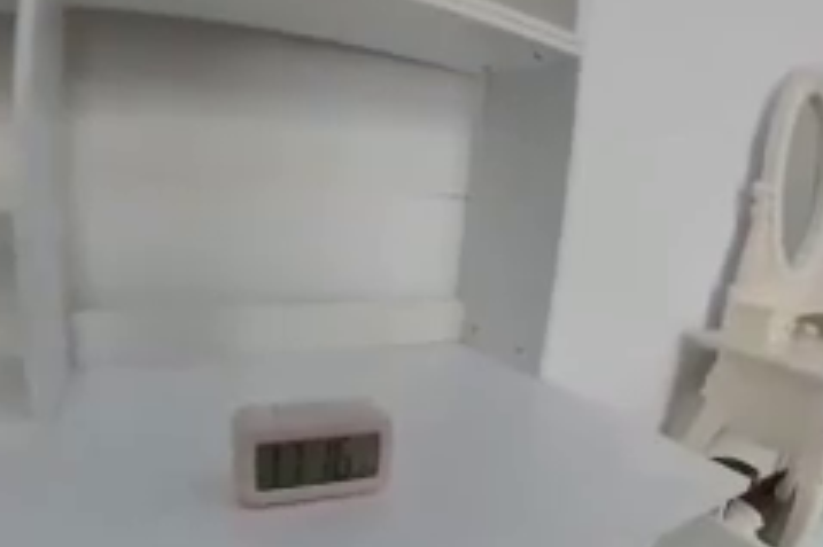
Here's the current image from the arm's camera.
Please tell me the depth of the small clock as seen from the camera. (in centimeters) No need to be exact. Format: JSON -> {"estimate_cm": 42}
